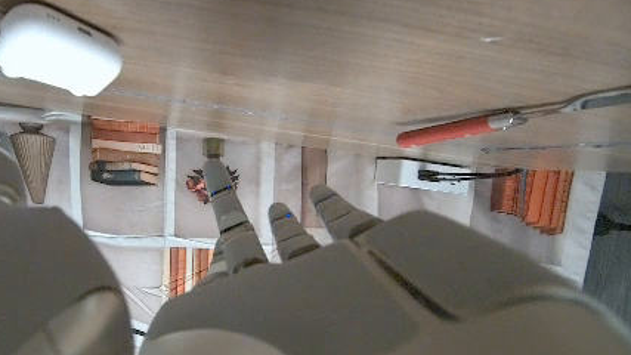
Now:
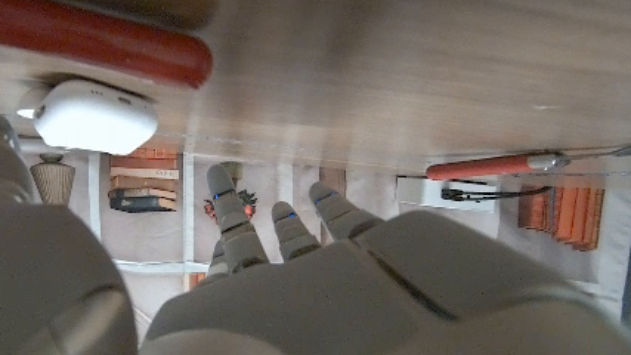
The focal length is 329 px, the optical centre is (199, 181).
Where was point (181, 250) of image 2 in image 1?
[161, 224]
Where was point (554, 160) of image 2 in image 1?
[512, 118]
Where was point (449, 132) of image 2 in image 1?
[412, 83]
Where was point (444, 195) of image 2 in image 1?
[420, 176]
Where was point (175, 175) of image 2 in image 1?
[157, 149]
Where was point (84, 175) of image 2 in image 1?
[65, 146]
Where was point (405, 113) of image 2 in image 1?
[365, 53]
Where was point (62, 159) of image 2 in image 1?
[42, 128]
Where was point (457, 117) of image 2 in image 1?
[414, 59]
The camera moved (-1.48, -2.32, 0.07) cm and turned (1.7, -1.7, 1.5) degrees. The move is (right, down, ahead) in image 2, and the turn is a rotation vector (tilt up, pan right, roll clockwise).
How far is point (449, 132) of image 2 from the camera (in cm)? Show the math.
In image 1: (412, 83)
Lens distortion: small, but non-square pixels can throw off triangulation
Depth ~ 18.3 cm
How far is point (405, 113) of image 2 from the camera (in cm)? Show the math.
In image 1: (365, 53)
Lens distortion: small, but non-square pixels can throw off triangulation
Depth ~ 15.3 cm
